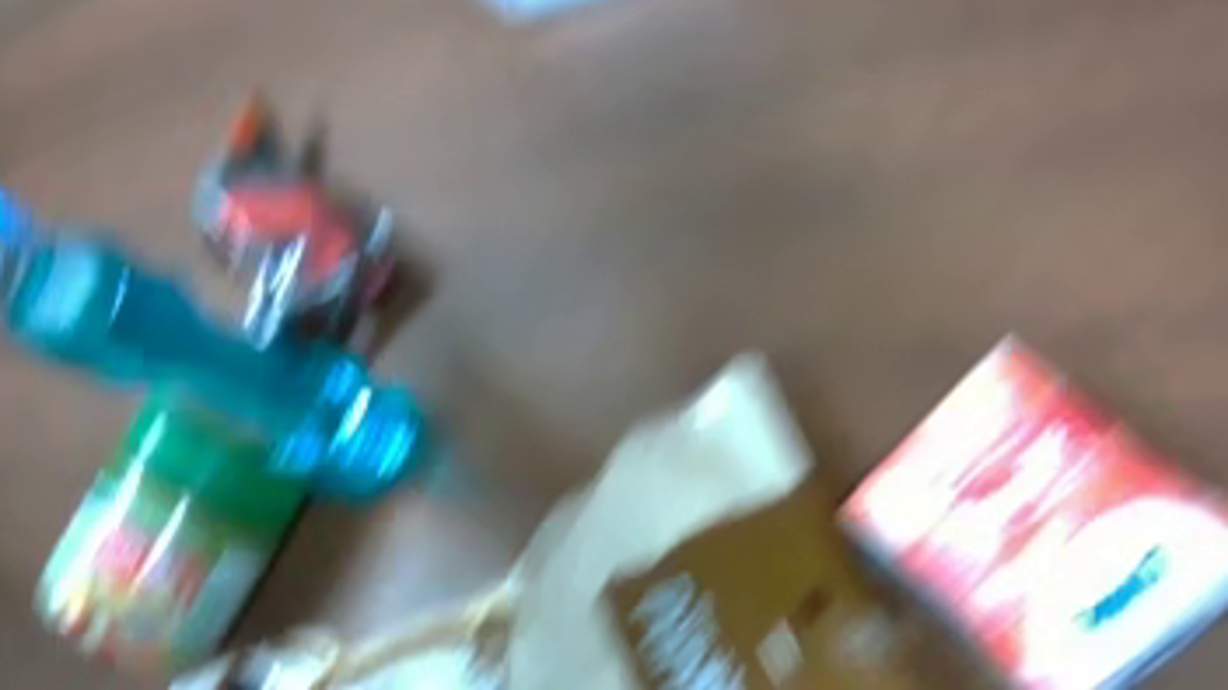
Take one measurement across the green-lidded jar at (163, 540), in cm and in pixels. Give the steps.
Actual size ≈ 6.2 cm
Opposite edges: (89, 496), (249, 591)
Apparent size = √((249 - 89)² + (591 - 496)²) = 186 px
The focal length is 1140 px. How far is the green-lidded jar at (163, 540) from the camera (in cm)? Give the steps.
Depth = focal length · actual size / apparent size = 1140 · 6.2 / 186 = 38.0 cm
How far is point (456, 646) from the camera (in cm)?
35.0
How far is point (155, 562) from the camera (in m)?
0.379
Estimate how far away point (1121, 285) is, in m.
0.286
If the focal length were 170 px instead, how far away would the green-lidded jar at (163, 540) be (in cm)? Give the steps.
Depth = focal length · actual size / apparent size = 170 · 6.2 / 186 = 5.7 cm
